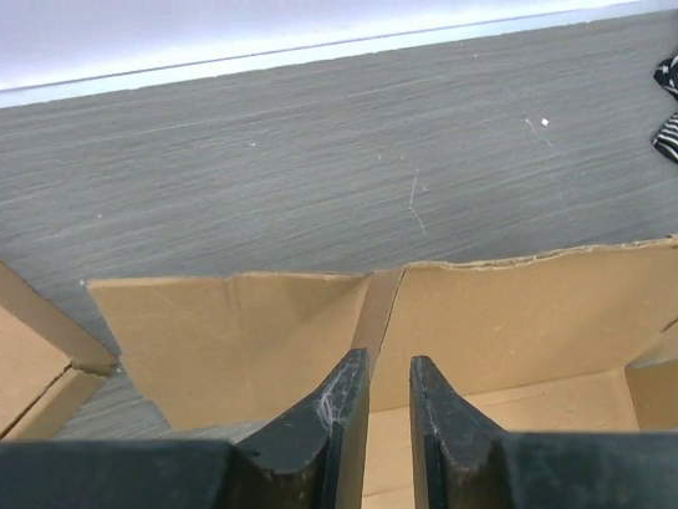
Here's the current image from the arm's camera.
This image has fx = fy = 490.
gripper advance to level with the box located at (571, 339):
116 mm
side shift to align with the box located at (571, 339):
129 mm to the right
